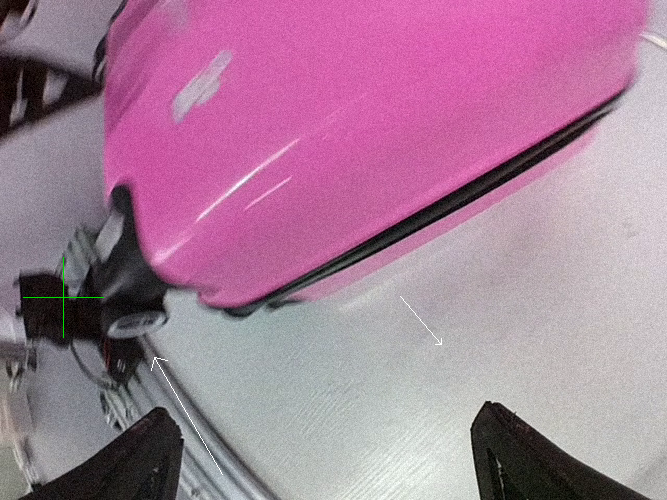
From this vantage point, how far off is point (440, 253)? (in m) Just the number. 0.316
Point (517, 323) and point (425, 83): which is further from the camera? point (517, 323)
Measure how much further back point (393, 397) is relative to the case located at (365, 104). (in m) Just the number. 0.166
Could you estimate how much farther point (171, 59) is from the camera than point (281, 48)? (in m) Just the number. 0.037
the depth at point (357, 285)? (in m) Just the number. 0.338
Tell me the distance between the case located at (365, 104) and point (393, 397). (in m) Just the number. 0.256
